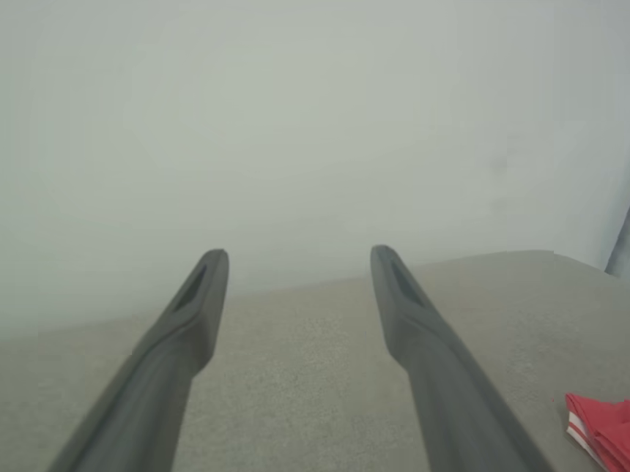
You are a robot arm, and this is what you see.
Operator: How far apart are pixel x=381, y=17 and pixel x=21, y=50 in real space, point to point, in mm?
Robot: 489 mm.
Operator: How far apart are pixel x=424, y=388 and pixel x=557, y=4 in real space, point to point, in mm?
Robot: 871 mm.
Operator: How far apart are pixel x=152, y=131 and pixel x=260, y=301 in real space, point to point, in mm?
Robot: 280 mm.
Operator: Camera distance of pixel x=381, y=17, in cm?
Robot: 54.9 cm.
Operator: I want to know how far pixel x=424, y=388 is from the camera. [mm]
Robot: 70 mm.
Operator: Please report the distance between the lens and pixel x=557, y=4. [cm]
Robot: 65.3 cm.
